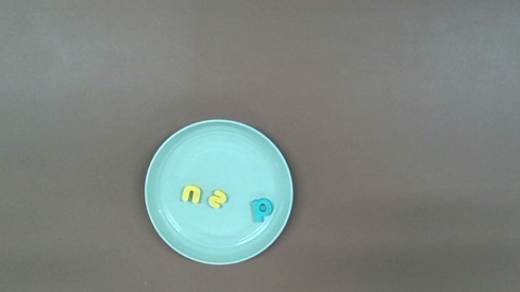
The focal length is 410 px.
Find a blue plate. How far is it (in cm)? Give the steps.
Pixel: (217, 178)
Opposite edges: (145, 192), (292, 192)
Size in pixels = 292 − 145 = 147 px
Real size ≈ 19.9 cm
Depth = focal length × real size ÷ size in pixels = 410 × 19.9 ÷ 147 = 55.5 cm
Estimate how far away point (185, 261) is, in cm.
59.3
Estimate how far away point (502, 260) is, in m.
0.595
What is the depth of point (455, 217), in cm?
58.5
